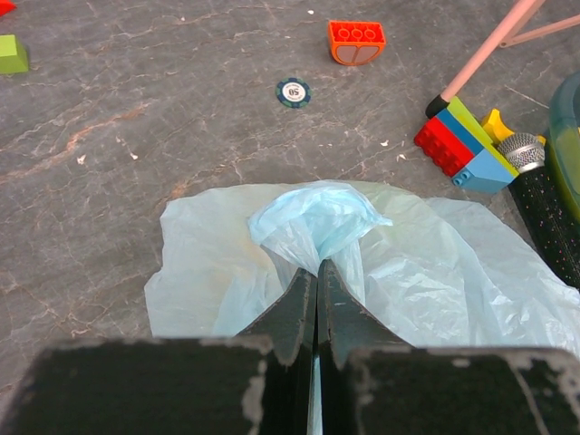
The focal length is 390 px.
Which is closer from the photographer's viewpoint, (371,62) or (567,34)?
(371,62)

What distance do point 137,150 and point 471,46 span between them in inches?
17.67

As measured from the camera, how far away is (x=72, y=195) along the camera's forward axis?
0.381 m

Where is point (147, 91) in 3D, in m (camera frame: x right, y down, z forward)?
(-0.150, -0.134, 0.429)

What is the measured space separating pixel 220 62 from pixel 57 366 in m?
0.464

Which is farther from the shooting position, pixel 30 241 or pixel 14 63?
pixel 14 63

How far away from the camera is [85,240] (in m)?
0.368

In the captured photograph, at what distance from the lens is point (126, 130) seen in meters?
0.411

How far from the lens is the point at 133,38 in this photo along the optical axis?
449mm

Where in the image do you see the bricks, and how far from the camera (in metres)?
(463, 149), 0.417 metres

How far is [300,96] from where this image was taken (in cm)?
44.8

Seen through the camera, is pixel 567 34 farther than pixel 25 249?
Yes

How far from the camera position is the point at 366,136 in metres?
0.445

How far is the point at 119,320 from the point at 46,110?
0.224m

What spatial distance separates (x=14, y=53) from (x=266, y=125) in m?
0.247

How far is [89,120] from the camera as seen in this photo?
0.409m

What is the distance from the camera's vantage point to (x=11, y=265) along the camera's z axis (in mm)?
354

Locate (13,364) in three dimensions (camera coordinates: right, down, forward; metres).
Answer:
(-0.219, 0.117, 0.328)
